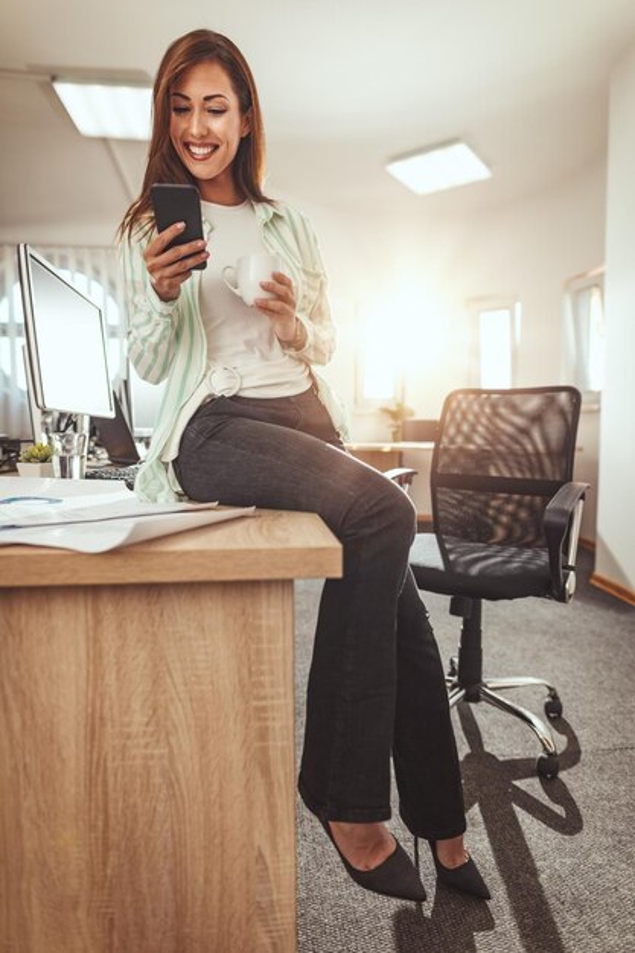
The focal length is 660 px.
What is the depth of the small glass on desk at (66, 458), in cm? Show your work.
Opposite edges: (68, 430), (68, 479)
Actual size ≈ 11.4 cm
Apparent size = 479 - 430 = 49 px
Depth = focal length × actual size / apparent size = 660 × 11.4 / 49 = 153.6 cm
